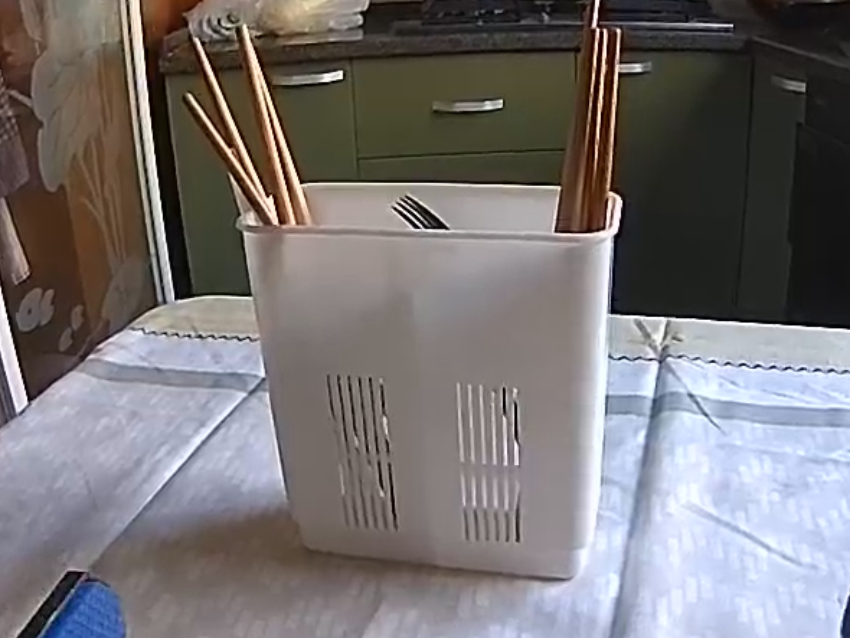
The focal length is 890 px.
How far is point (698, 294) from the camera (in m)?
2.038
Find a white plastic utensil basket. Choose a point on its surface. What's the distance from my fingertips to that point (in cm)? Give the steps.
Where the fingertips would meet: pixel (479, 586), depth ≈ 12.9 cm
White plastic utensil basket: pixel (435, 369), depth ≈ 33.5 cm
Ahead = object depth − fingertip depth = 33.5 − 12.9 = 20.6 cm
Right of the fingertips ≈ -1.5 cm
Down from the fingertips ≈ -2.6 cm
Straight-line distance = √(ahead² + right² + down²) = √(20.6² + (-1.5)² + (-2.6)²) = 20.8 cm
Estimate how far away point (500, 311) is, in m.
0.319
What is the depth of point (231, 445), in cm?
48.1
